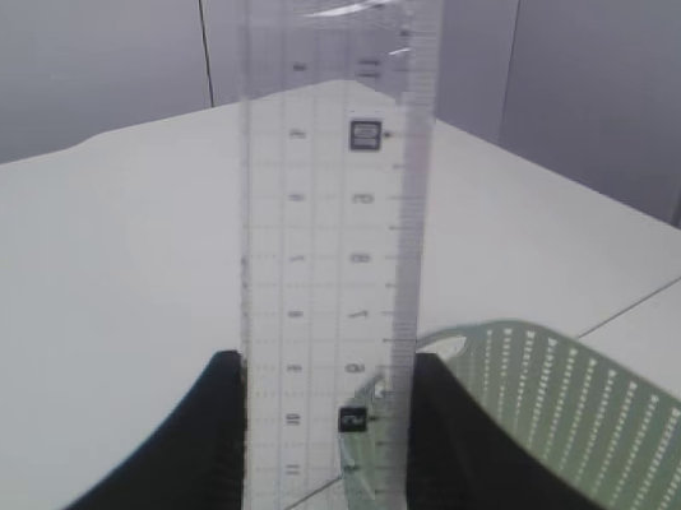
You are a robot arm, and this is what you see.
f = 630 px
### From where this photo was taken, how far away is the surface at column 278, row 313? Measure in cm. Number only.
10.4

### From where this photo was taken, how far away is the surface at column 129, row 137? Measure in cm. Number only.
78.4

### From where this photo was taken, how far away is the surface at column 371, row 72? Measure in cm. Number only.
9.4

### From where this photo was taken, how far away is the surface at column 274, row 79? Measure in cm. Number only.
9.5

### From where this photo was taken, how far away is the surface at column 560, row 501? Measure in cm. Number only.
7.4

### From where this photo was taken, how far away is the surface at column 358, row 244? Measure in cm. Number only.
10.1

